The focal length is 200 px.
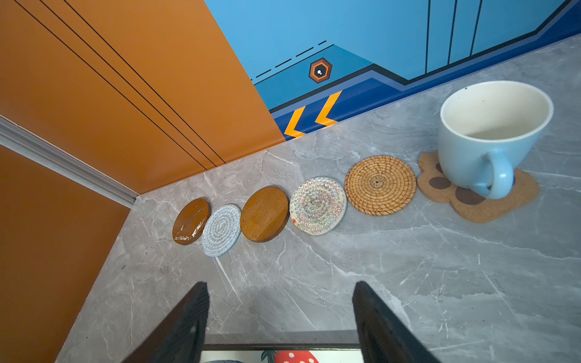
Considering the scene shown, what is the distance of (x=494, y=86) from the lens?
0.219 m

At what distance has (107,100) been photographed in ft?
1.517

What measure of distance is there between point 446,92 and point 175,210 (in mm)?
671

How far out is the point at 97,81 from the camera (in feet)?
1.410

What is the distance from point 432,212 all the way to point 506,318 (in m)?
0.117

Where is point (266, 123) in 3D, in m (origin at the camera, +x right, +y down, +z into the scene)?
(-0.043, -0.120, 0.502)

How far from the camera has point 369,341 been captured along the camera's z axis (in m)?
0.081

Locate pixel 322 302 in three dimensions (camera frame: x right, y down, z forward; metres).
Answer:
(0.054, 0.165, 0.284)

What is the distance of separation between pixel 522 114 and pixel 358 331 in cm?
27.7

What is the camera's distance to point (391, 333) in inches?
2.56

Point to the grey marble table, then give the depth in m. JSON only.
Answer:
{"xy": [408, 267], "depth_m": 0.262}

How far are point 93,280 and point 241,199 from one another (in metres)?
0.504

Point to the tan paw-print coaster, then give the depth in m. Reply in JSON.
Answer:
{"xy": [490, 204], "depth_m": 0.253}

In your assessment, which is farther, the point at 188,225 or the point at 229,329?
the point at 188,225

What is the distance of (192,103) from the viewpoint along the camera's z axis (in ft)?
1.529

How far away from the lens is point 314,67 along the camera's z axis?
0.400 m

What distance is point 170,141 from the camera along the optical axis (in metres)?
0.552

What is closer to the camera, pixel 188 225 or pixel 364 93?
pixel 364 93
